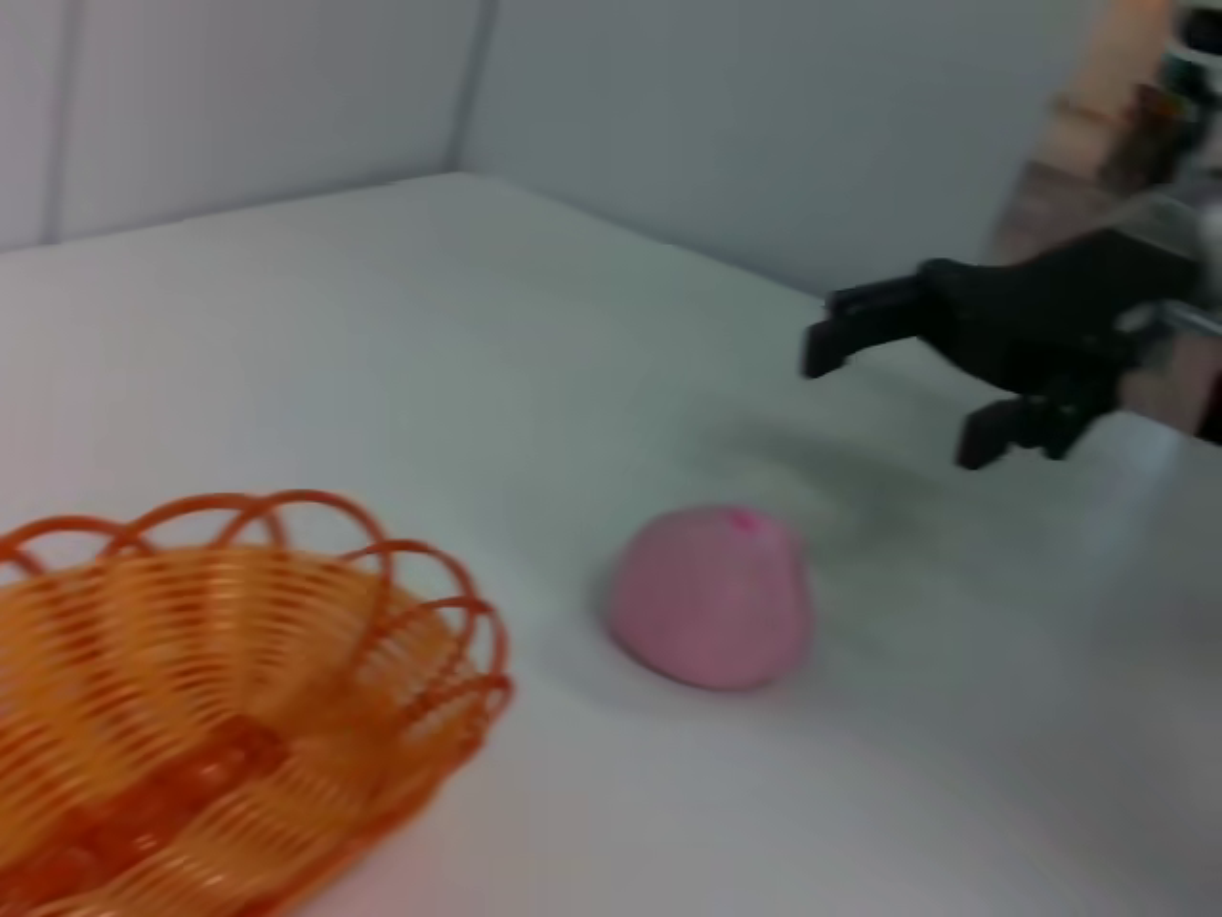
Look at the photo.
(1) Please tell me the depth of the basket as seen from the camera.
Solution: around 28.0 centimeters
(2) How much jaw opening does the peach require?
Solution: around 6.1 centimeters
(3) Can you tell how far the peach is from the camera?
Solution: around 33.1 centimeters
